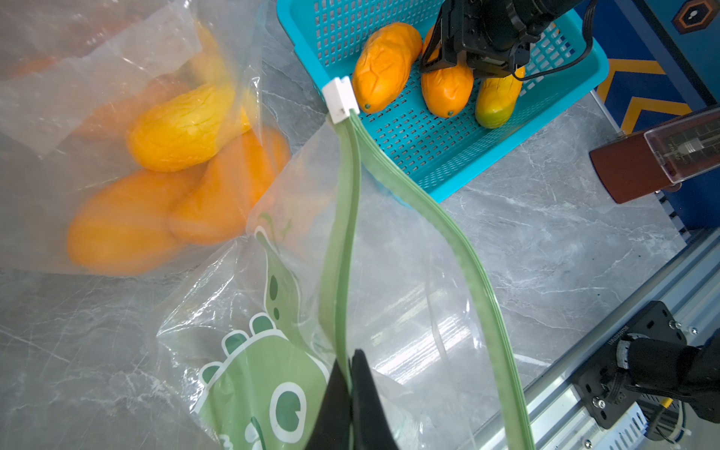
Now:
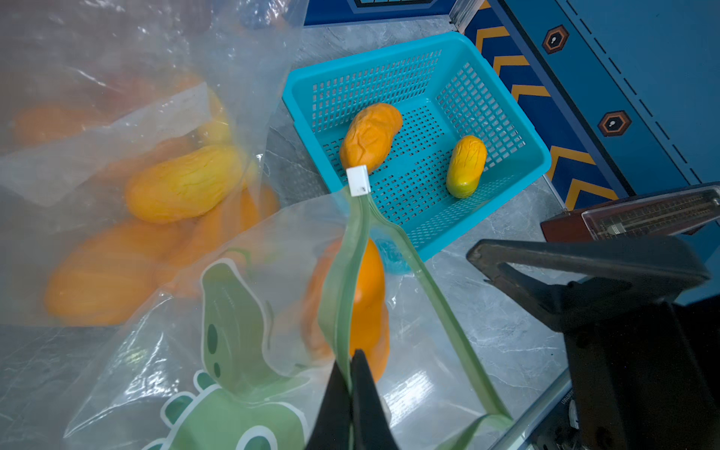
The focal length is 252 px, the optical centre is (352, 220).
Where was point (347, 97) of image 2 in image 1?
[356, 18]
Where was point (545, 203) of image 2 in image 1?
[596, 129]
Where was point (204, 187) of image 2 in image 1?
[205, 127]
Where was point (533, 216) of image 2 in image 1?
[580, 144]
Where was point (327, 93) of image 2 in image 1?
[331, 13]
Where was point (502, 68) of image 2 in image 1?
out of view
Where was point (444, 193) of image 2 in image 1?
[474, 126]
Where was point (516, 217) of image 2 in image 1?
[559, 147]
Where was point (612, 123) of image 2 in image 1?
[693, 13]
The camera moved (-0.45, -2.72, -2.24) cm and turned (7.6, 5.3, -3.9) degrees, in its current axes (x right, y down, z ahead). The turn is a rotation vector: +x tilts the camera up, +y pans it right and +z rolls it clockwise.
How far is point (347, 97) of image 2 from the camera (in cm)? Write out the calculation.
Same point in image 1: (356, 18)
Lens distortion: small, but non-square pixels can throw off triangulation
Estimated depth ≈ 38.1 cm
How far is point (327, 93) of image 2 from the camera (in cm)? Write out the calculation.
Same point in image 1: (331, 13)
Lens distortion: small, but non-square pixels can throw off triangulation
Estimated depth ≈ 35.2 cm
